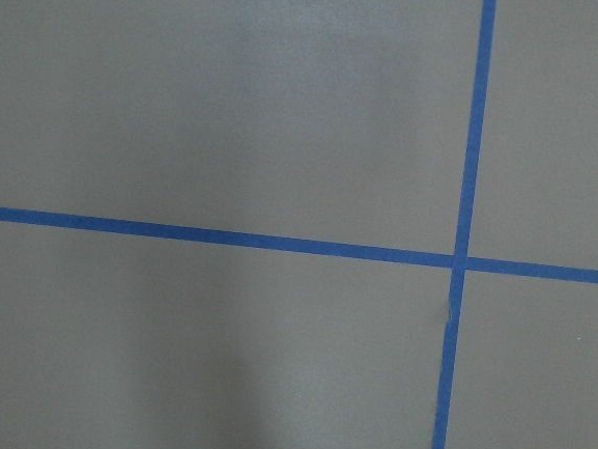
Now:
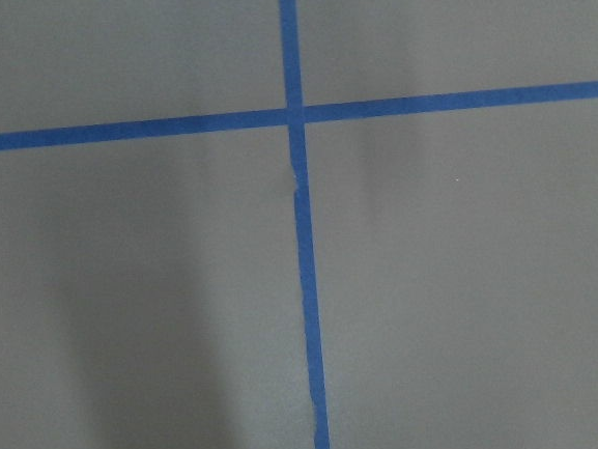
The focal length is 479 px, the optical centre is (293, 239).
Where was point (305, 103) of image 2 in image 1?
[469, 254]
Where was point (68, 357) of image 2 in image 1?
[230, 422]
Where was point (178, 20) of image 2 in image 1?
[384, 172]
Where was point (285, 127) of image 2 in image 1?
[449, 269]
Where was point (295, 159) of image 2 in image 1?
[453, 296]
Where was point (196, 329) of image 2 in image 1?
[341, 420]
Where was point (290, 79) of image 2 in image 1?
[462, 233]
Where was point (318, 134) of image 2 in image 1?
[476, 280]
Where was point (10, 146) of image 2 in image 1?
[230, 242]
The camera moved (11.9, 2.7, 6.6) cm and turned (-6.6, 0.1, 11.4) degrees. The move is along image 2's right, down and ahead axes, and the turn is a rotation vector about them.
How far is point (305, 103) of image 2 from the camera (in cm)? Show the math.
Match in image 1: (469, 254)
Lens distortion: small
With the camera's turn undone = (469, 254) rotated by (6.6, -0.1, -11.4) degrees = (463, 164)
Disparity in x = 463 - 305 = 158 px
Pixels from centre = 463 - 293 = 170 px
Depth = (focal length × move right - pixels from centre × move ahead) / disparity = (479 × 11.9 - 170 × 6.6) / 158 = (5700.1 - 1122) / 158 = 4578.1 / 158 = 29.0 cm
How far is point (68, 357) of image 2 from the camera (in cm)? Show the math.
Match in image 1: (230, 422)
Lens distortion: small
With the camera's turn undone = (230, 422) rotated by (6.6, -0.1, -11.4) degrees = (262, 370)
Disparity in x = 262 - 68 = 194 px
Pixels from centre = 262 - 293 = -31 px
Depth = (focal length × move right - pixels from centre × move ahead) / disparity = (479 × 11.9 - (-31) × 6.6) / 194 = (5700.1 - (-204.6)) / 194 = 5904.7 / 194 = 30.4 cm
